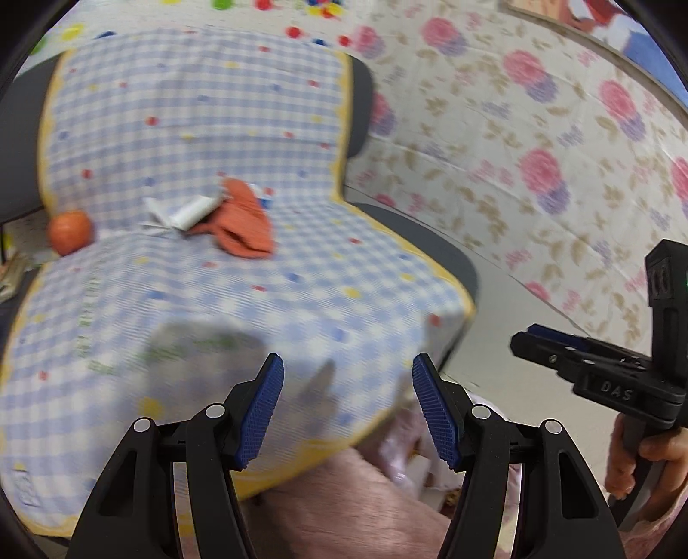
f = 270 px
Work out whether the point at <246, 368> or the point at <475, 142> is the more distant one. Reply in plain English.
Answer: For the point at <246, 368> versus the point at <475, 142>, the deeper object is the point at <475, 142>.
Measured from the camera, is the point at <462, 188> farther than the point at <393, 180>?
Answer: no
Measure the point at <393, 180> to the point at <256, 266>, straight line. Reply in plain English.
Answer: Going straight from the point at <393, 180> to the point at <256, 266> covers 57.6 centimeters.
What's farther from the viewpoint: the point at <321, 341> or the point at <256, 266>? Reply in plain English.
Answer: When the point at <321, 341> and the point at <256, 266> are compared by camera distance, the farther is the point at <256, 266>.
From where this photo was taken, how far away is the point at <516, 316>? Reply in plain English.
Answer: Seen from the camera, the point at <516, 316> lies at a depth of 60.3 centimeters.
what's the real distance the point at <246, 368> to the point at <475, 142>
Reply in plain English.
Answer: The direct distance between the point at <246, 368> and the point at <475, 142> works out to 66.6 centimeters.
In three-dimensional space, how far apart are the point at <321, 341> and the point at <462, 188>? Reply in plain English.
Answer: The point at <321, 341> and the point at <462, 188> sit about 57.7 centimeters from each other.
